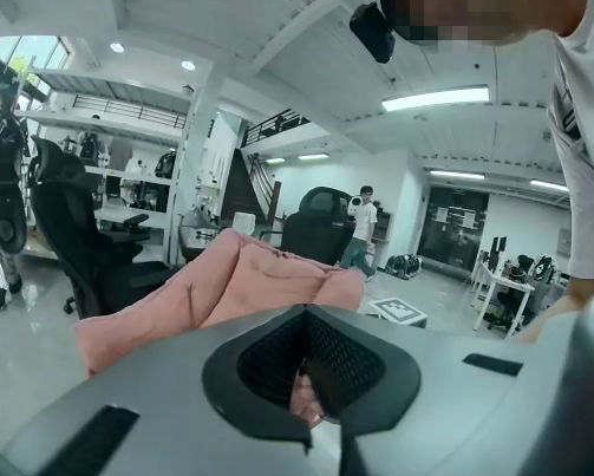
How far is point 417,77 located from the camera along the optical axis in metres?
1.447

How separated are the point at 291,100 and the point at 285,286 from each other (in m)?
3.111

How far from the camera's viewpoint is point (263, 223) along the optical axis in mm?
5899

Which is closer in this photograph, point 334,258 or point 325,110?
point 334,258

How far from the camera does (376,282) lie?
3.394 m

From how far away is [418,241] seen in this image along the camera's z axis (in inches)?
218.03

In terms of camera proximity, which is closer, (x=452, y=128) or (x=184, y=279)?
(x=184, y=279)

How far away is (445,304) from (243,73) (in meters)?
5.259

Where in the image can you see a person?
(364, 223)

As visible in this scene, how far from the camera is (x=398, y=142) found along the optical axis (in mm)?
3493

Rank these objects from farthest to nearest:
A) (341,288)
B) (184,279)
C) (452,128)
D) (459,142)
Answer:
(459,142), (452,128), (184,279), (341,288)

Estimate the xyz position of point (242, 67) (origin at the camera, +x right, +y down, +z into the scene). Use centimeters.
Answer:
(-82.8, -244.6, 189.7)

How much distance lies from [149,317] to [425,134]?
177.77 inches

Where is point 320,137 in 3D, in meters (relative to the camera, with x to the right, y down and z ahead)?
(0.581, -2.511, 4.036)

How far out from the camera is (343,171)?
473.0cm

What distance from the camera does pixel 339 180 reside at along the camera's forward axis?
4.817 m

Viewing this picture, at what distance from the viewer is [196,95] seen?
4.466 feet

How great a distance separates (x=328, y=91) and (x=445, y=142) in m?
2.704
